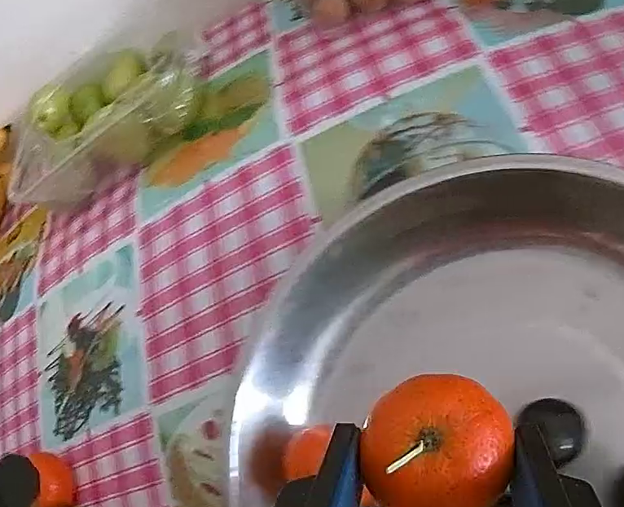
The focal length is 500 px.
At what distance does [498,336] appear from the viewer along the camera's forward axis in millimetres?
191

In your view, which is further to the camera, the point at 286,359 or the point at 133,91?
the point at 133,91

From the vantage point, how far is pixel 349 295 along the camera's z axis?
0.22 m

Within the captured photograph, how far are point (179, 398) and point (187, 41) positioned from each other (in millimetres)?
234

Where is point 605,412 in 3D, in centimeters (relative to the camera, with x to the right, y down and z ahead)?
(11.0, 6.0, 15.8)

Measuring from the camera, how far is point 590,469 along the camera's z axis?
0.498 ft

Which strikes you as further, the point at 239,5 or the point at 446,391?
the point at 239,5

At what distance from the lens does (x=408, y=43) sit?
287 mm

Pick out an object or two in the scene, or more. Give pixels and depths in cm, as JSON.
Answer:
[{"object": "mandarin", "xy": [437, 451], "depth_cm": 9.5}]

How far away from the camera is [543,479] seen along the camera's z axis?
0.260 feet

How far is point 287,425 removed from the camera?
208 mm

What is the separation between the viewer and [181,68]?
1.032ft

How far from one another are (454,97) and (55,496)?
0.33m

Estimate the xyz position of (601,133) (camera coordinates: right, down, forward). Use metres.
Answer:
(0.136, -0.062, 0.207)

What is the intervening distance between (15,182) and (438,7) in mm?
339

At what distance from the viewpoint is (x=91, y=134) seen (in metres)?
0.31

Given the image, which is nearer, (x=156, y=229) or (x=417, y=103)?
(x=417, y=103)

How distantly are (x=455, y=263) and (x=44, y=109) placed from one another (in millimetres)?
363
